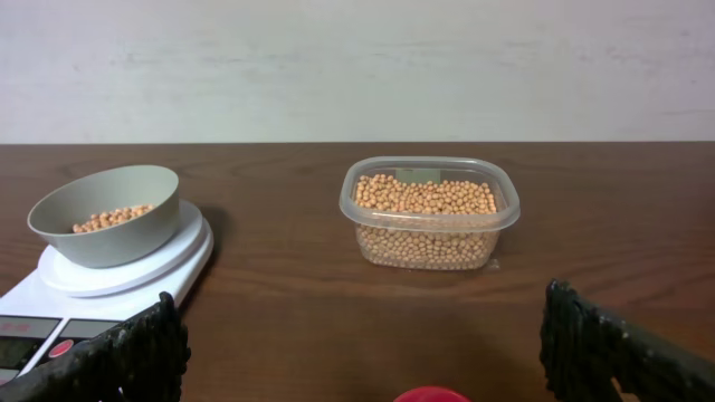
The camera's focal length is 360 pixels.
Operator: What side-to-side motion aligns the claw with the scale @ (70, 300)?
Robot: left: 9.4 inches
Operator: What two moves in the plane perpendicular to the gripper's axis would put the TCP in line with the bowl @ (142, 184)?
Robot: left: 8.7 inches and down: 2.7 inches
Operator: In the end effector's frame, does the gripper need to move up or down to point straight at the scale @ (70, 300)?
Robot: down
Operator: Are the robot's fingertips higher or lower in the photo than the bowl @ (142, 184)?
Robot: lower
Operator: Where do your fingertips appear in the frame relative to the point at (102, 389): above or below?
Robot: above
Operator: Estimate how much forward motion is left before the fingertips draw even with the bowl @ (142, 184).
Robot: 10.7 inches
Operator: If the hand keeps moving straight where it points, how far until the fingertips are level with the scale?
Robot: 6.4 inches
